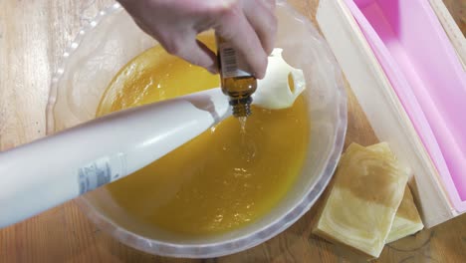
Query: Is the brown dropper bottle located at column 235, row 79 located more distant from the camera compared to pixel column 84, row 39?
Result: no
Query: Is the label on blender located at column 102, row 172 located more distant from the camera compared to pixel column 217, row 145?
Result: no
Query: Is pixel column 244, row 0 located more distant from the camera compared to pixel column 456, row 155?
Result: no
